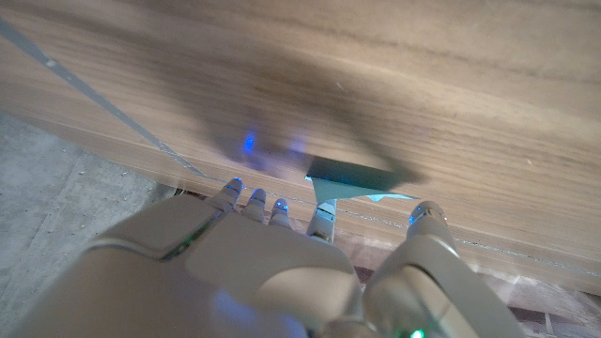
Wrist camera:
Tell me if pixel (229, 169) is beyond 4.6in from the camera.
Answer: yes
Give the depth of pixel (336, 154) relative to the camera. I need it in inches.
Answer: 5.6in
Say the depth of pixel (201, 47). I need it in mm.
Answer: 82mm
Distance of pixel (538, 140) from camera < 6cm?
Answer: no
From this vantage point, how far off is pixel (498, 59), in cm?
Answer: 6.0cm
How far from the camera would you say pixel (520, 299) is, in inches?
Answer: 22.0in
